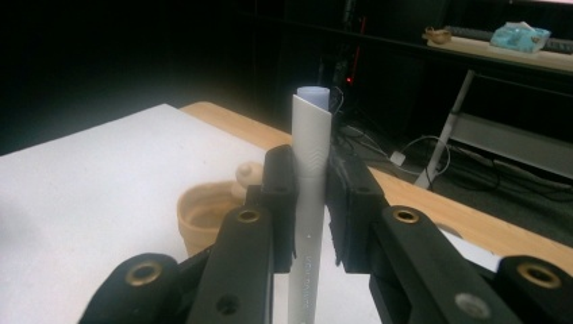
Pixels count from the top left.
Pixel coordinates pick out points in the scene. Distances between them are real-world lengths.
Now find how far the point at (187, 207) is from the point at (107, 204). -> 15.6 centimeters
depth check: the point at (533, 159) beyond the point at (187, 207)? -> yes
Could you estimate how far the point at (308, 122) is from the camera? -> 9.1 centimeters
How far into the scene is the point at (470, 161), counting from the camera? -> 185.9 centimeters
camera to the point at (107, 204) longer than camera to the point at (412, 64)? -> no
How far is the point at (412, 64) located from the point at (533, 159)? -> 71.5 centimeters
From this vantage point, how far off is the point at (85, 186)? -> 37.2 centimeters
Not the pixel distance, the real one: how far is the point at (308, 122) from the point at (85, 186)? -> 38.7 centimeters
